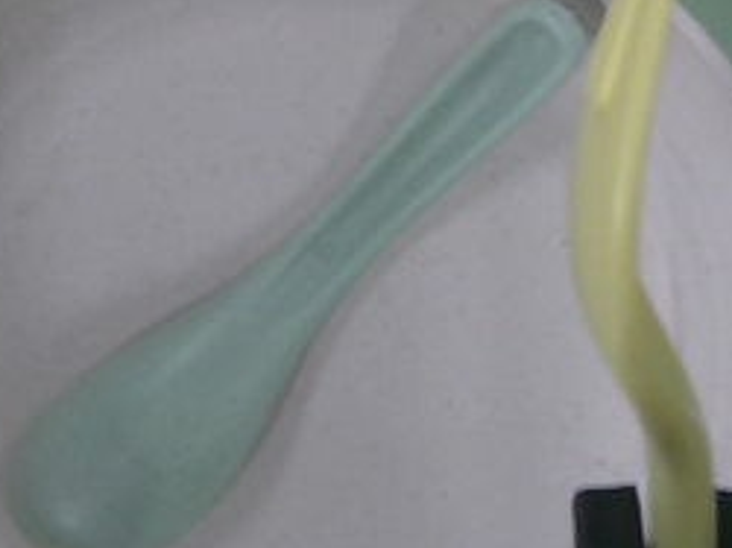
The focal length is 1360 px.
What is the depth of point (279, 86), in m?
0.257
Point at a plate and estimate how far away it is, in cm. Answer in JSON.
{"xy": [118, 80], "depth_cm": 25.5}
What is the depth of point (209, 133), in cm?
25.8
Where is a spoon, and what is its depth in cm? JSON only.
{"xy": [133, 455], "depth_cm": 26.6}
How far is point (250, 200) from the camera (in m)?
0.260
